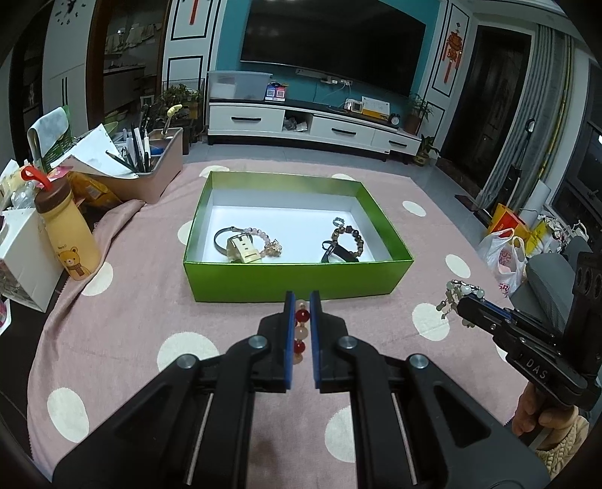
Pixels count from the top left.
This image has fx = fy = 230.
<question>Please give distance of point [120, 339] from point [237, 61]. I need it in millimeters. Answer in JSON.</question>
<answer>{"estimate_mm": 2124}</answer>
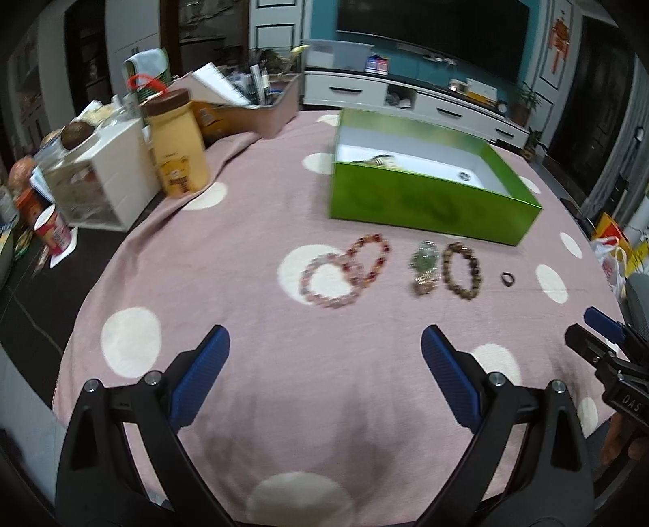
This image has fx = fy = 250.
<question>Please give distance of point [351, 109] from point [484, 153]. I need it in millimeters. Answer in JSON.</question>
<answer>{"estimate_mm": 256}</answer>
